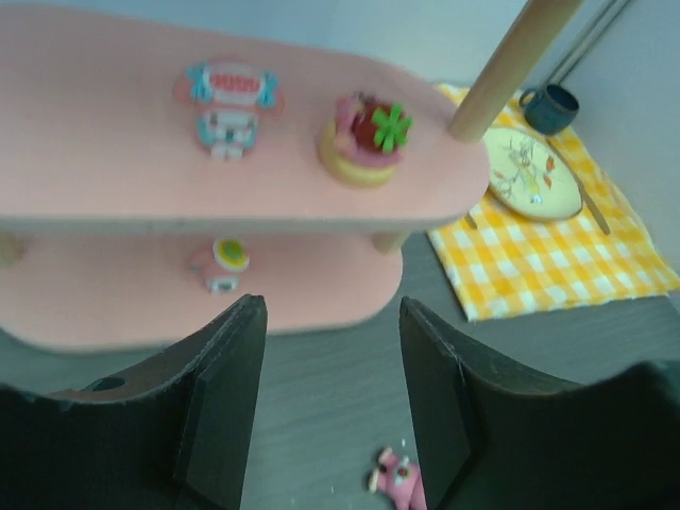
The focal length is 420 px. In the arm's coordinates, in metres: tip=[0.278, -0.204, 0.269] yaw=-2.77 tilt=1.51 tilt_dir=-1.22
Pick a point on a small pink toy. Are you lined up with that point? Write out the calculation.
Small pink toy: at (220, 262)
Spot straight below the gripper: (293, 368)
Error right in the picture ≈ -0.043 m
Error up in the picture ≈ 0.122 m
Picture right, in the arm's axes = (cos(yaw), sin(yaw)) = (cos(-2.77), sin(-2.77)) = (-0.932, -0.363)
Picture up, in the arm's axes = (-sin(yaw), cos(yaw)) = (0.363, -0.932)
Move = error right × picture right + error up × picture up = -0.043 × (-0.932, -0.363) + 0.122 × (0.363, -0.932) = (0.084, -0.098) m
New position = tip + move = (0.278, -0.204) + (0.084, -0.098) = (0.362, -0.302) m
Distance to move = √(0.084² + (-0.098)²) = 0.129 m
Lined up (within 0.02 m)? 0.129 ≥ 0.02, so no
